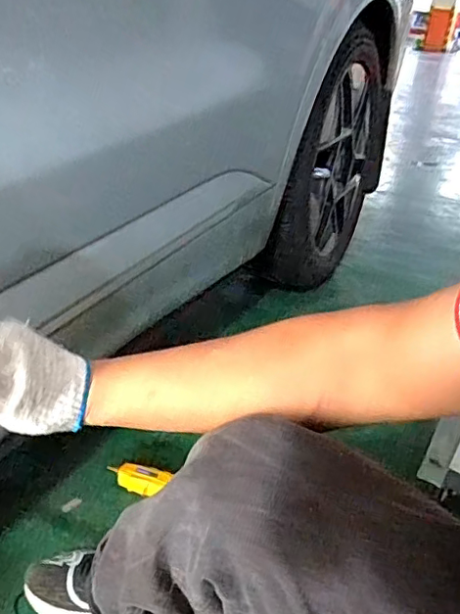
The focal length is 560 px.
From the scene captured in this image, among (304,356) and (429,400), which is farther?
(304,356)

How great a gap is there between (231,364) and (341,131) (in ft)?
4.130

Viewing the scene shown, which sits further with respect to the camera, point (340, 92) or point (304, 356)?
point (340, 92)

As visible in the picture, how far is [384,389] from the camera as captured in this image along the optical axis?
1.316 feet

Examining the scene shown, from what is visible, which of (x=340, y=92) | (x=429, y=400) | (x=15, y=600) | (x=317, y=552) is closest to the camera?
(x=317, y=552)

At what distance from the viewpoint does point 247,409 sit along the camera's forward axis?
1.436ft

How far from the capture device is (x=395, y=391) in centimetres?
39.9

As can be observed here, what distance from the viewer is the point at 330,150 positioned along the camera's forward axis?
5.144 ft

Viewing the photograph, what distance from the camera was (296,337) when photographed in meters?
0.449

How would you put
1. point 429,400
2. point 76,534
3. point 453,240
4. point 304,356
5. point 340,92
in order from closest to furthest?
point 429,400 → point 304,356 → point 76,534 → point 340,92 → point 453,240

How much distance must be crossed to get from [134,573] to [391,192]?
8.202 feet

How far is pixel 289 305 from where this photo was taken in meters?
1.698

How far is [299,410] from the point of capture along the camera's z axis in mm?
434

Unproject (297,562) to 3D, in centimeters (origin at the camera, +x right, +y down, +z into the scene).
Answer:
(4.4, 16.8, 35.4)

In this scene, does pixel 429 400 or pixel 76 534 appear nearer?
pixel 429 400

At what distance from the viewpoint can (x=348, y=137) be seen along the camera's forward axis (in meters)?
1.681

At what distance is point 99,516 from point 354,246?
1.395m

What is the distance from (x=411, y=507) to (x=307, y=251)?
4.332ft

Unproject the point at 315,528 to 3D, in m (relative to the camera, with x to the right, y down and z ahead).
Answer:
(0.056, 0.146, 0.355)

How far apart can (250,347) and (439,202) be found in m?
2.446

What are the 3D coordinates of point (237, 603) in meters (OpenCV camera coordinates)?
(0.006, 0.224, 0.401)

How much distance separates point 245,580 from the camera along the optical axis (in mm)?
380

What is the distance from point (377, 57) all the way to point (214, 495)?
1.592m
